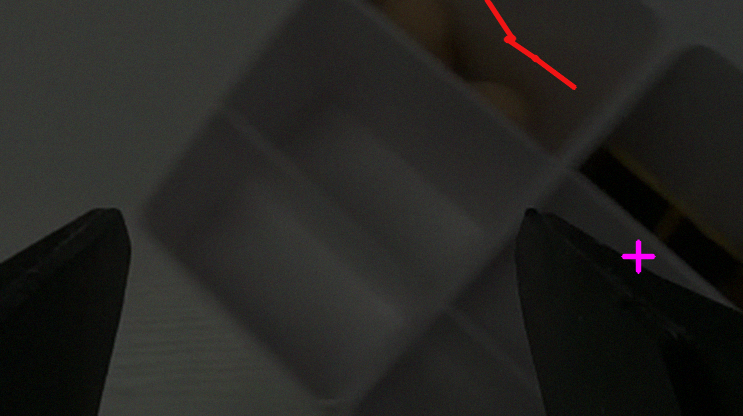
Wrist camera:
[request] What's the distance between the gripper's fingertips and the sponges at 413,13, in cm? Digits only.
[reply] 16.9
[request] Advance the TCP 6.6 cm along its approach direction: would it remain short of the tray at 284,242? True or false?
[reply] True
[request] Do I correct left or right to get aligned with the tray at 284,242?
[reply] left
